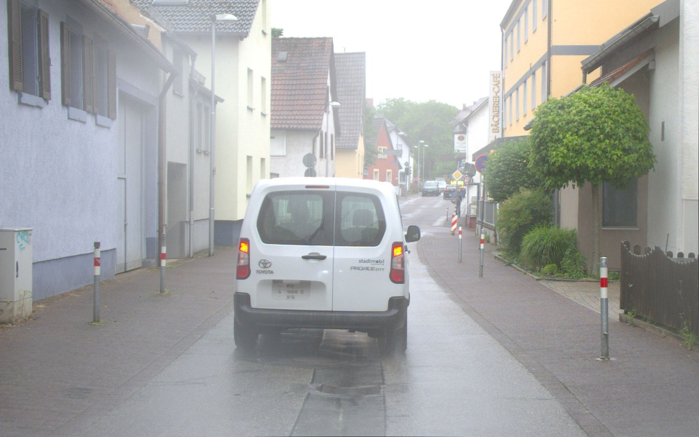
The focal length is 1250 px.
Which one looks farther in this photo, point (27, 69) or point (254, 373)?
point (27, 69)

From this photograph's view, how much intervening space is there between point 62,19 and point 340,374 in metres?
8.08

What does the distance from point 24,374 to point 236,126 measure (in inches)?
1112

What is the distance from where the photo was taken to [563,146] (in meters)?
24.7

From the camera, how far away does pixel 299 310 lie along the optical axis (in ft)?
39.3

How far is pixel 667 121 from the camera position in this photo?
86.6ft

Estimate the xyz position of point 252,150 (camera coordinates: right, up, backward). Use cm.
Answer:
(-294, 196, -3853)

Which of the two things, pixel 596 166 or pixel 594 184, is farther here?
pixel 594 184

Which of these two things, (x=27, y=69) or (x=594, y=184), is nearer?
(x=27, y=69)

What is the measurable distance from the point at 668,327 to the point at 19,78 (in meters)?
8.20

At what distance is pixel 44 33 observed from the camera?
1673cm

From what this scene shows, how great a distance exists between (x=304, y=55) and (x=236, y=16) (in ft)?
107

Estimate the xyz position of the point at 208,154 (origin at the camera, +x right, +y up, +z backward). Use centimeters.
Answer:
(-371, 158, -3328)

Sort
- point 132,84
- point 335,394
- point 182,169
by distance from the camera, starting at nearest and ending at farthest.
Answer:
1. point 335,394
2. point 132,84
3. point 182,169

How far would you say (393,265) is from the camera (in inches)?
472

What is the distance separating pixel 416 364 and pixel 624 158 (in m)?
13.3

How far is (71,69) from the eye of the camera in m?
18.1

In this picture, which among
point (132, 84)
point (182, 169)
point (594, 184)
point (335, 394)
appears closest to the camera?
point (335, 394)

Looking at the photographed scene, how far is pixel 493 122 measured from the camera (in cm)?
6944

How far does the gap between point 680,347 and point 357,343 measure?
137 inches

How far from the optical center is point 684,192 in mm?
24671

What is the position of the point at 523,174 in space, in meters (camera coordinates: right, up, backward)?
(5.17, 1.16, -36.55)

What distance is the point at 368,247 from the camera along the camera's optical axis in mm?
11952
